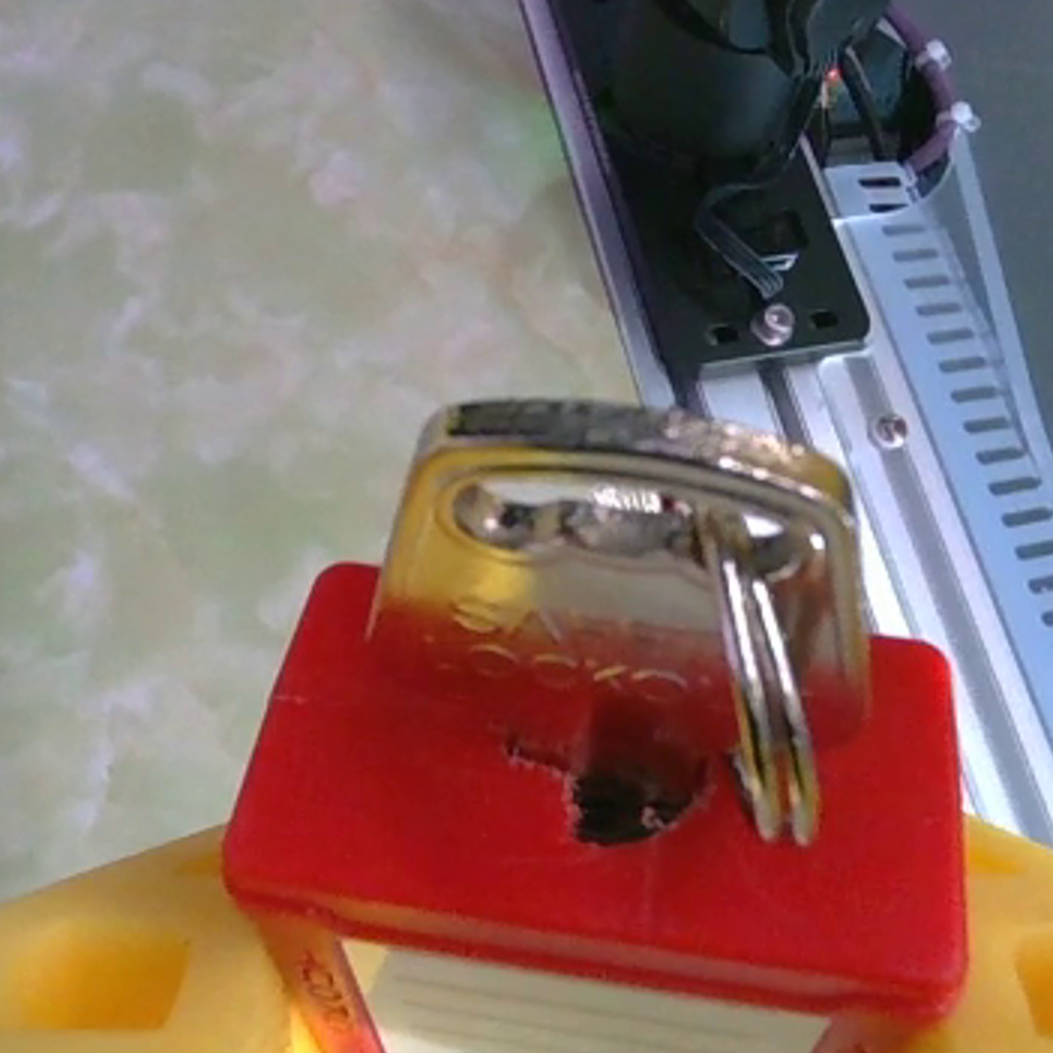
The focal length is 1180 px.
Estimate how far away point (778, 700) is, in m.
0.062
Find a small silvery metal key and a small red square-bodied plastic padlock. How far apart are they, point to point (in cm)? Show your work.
Small silvery metal key: at (622, 577), depth ≈ 6.1 cm
Small red square-bodied plastic padlock: at (523, 907), depth ≈ 6.0 cm
Gap across the image ≈ 1.8 cm
Depth gap = 6.1 − 6.0 = 0.1 cm
Distance = √(gap across the image² + depth gap²) = √(1.8² + 0.1²) = 1.8 cm
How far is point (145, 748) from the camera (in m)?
0.298
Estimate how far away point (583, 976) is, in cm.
6.3
